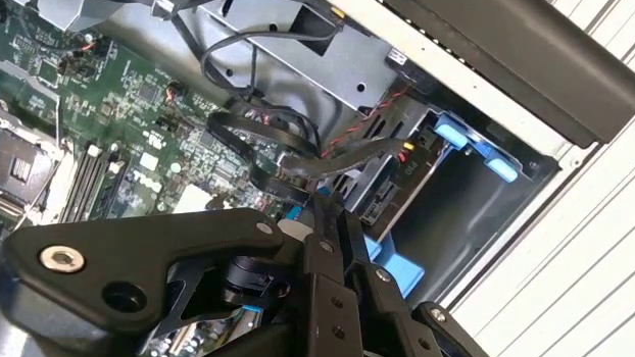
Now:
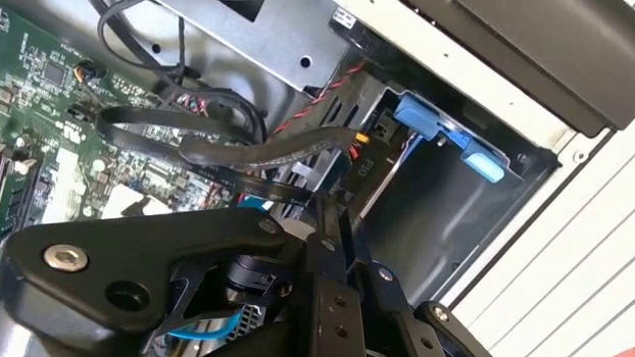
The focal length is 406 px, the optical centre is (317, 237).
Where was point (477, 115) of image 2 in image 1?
[497, 131]
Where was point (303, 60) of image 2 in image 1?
[359, 86]
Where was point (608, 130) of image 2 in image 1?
[597, 143]
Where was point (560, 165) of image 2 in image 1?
[561, 169]
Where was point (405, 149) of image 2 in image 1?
[440, 156]
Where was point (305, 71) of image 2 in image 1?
[360, 95]
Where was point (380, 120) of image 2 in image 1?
[422, 133]
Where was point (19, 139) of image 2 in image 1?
[114, 144]
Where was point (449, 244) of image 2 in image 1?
[473, 234]
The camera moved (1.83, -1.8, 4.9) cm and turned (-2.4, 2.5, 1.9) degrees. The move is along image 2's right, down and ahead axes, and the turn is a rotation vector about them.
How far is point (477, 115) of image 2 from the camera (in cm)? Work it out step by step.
Same point in image 1: (497, 131)
Lens distortion: small
With the camera's turn undone = (497, 131) rotated by (2.4, -2.5, -1.9) degrees = (474, 109)
Disparity in y = 109 − 115 = -6 px, too small to triangulate
Depth ≈ 14.6 cm
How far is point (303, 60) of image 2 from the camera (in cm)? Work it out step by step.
Same point in image 1: (359, 86)
Lens distortion: small
With the camera's turn undone = (359, 86) rotated by (2.4, -2.5, -1.9) degrees = (336, 66)
Disparity in x = 336 − 303 = 33 px
Pixels from centre = 336 − 317 = 19 px
Depth = (focal length × move right − pixels from centre × move ahead) ÷ disparity = (406 × 1.83 − 19 × 4.9) ÷ 33 = (742.98 − 93.1) ÷ 33 = 649.88 ÷ 33 = 19.7 cm
